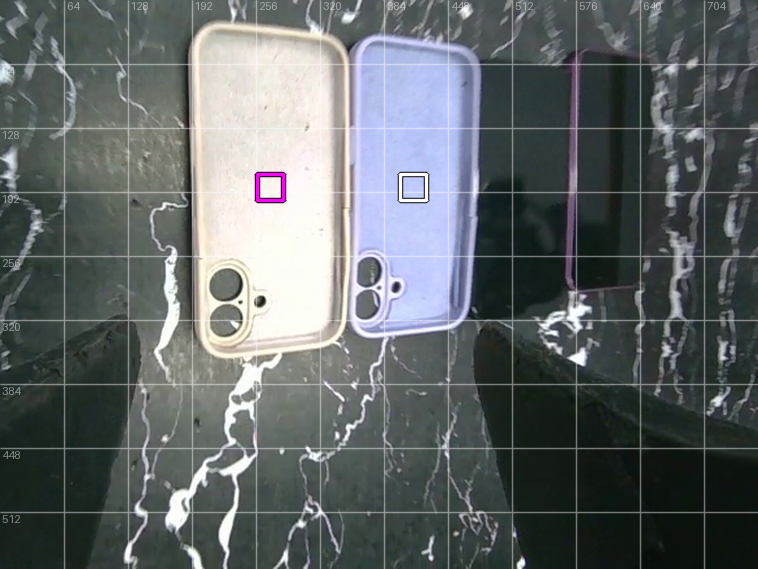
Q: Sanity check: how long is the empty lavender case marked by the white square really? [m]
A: around 0.153 m
